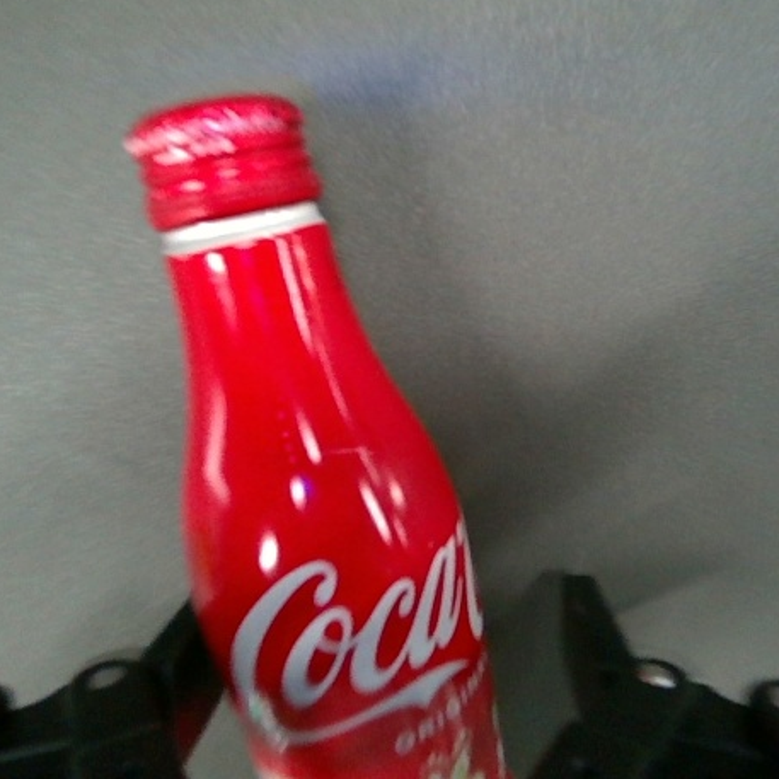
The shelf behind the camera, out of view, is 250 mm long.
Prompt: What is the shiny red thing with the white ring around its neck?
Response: A Coca-Cola bottle

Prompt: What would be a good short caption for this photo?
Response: Red Coca-Cola bottle near a gripper

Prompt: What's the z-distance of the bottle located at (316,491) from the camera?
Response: 99 mm

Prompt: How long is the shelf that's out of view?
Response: 250 mm

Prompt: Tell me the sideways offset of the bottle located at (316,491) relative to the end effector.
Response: left 8 mm

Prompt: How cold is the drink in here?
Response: I can't tell its temperature from a photo.

